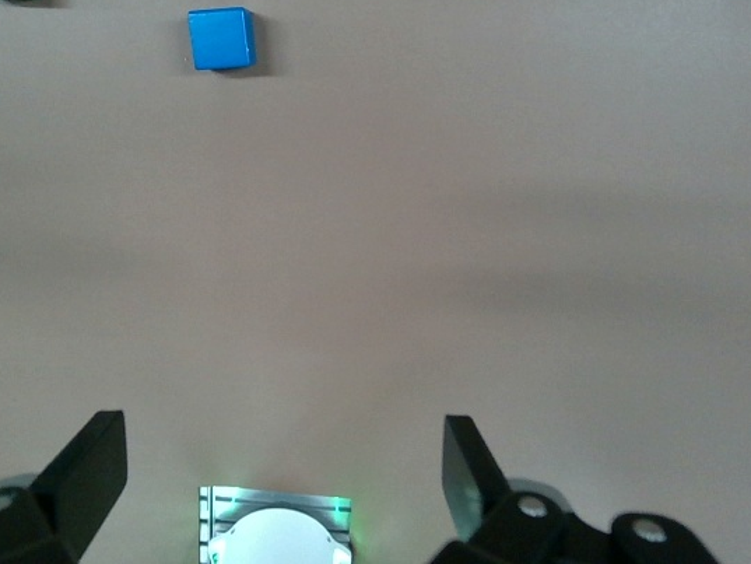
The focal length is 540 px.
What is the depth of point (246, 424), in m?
0.654
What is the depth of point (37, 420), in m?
0.662
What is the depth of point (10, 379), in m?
0.644
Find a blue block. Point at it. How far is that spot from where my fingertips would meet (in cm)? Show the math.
Where the fingertips would meet: pixel (290, 427), depth ~ 16.4 cm
Blue block: pixel (221, 32), depth ~ 47.1 cm
Ahead = object depth - fingertip depth = 47.1 - 16.4 = 30.7 cm
Right of the fingertips ~ -8.1 cm
Down from the fingertips ~ -23.2 cm
Distance = sqrt(ahead**2 + right**2 + down**2) = sqrt(30.7**2 + (-8.1)**2 + (-23.2)**2) = 39.3 cm
